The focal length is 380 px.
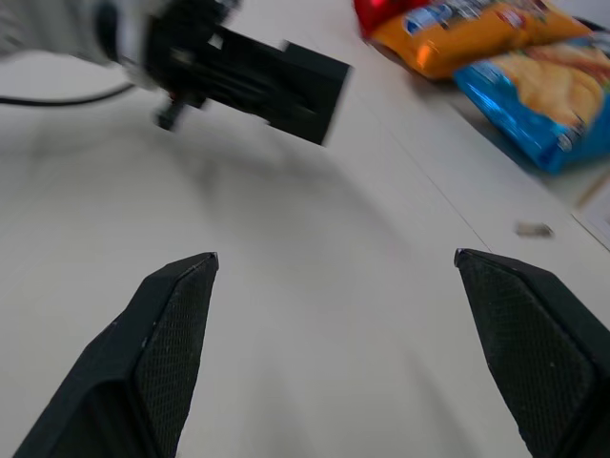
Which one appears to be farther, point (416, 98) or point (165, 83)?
point (416, 98)

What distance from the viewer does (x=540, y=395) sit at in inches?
2.68

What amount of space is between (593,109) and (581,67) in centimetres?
4.8

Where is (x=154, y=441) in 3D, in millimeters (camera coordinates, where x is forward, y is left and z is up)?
(64, 25, -37)

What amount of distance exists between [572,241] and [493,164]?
9.6 centimetres

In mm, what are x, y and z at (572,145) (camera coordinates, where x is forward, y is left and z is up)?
(301, -220, 67)

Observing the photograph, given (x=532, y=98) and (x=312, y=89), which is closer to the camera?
(x=312, y=89)

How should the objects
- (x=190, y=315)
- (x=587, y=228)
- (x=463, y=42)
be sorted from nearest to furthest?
1. (x=190, y=315)
2. (x=587, y=228)
3. (x=463, y=42)

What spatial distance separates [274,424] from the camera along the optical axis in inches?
5.88

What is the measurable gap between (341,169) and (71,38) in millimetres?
197

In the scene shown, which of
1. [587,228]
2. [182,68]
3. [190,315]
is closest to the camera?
[190,315]

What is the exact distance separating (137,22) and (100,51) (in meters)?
0.044

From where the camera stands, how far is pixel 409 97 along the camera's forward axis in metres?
0.415

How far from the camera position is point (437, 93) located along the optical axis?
0.428m

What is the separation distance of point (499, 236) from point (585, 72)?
172mm

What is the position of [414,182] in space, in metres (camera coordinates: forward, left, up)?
(0.309, -0.093, 0.038)

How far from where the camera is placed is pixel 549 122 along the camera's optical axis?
1.014ft

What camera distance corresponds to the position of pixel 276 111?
0.720ft

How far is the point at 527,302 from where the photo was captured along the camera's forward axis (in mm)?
72

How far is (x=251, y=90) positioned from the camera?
21.2 centimetres

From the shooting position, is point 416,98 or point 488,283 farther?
point 416,98

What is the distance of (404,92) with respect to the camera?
1.387ft

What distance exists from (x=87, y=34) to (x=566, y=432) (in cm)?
26.1
